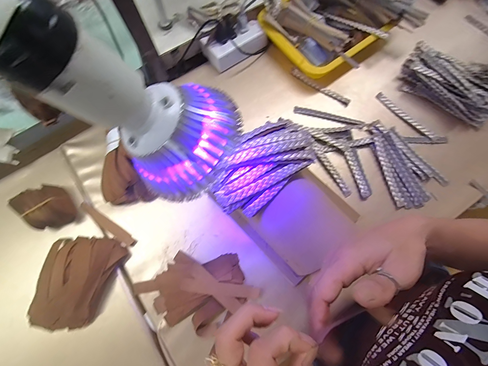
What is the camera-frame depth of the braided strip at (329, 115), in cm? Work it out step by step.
Edges: (293, 109), (365, 124)
True size across the line of sight ≈ 14.1 cm
Apparent size = √((365 - 293)² + (124 - 109)²) = 74 px
Focal length ≈ 240 px
Depth = focal length · true size / apparent size = 240 · 14.1 / 74 = 45.7 cm
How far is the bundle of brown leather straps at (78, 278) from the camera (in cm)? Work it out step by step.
Edges: (97, 237), (48, 330)
True size across the line of sight ≈ 16.6 cm
Apparent size = √((97 - 48)² + (330 - 237)²) = 105 px
Depth = focal length · true size / apparent size = 240 · 16.6 / 105 = 37.9 cm
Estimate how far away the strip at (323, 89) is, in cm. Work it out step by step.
Edges: (291, 71), (349, 104)
True size across the line of sight ≈ 13.5 cm
Apparent size = √((349 - 291)² + (104 - 71)²) = 67 px
Depth = focal length · true size / apparent size = 240 · 13.5 / 67 = 48.4 cm
